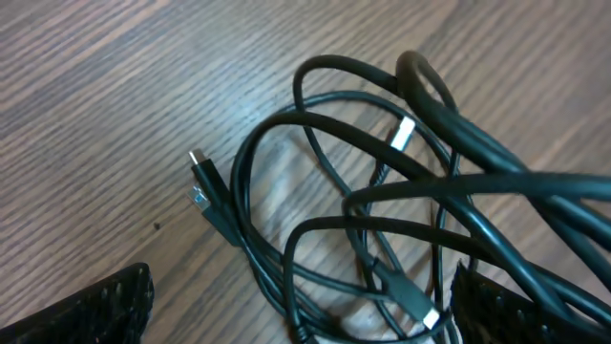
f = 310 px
Query: To push the dark plug at (198,160) closer to the silver-tipped plug at (402,132), which way in the camera image should the gripper shove it, right or left?
Result: right
Query: Which appears later when sweeping across the photo from left to right, the silver-tipped plug at (402,132) or the dark plug at (198,160)?
Result: the silver-tipped plug
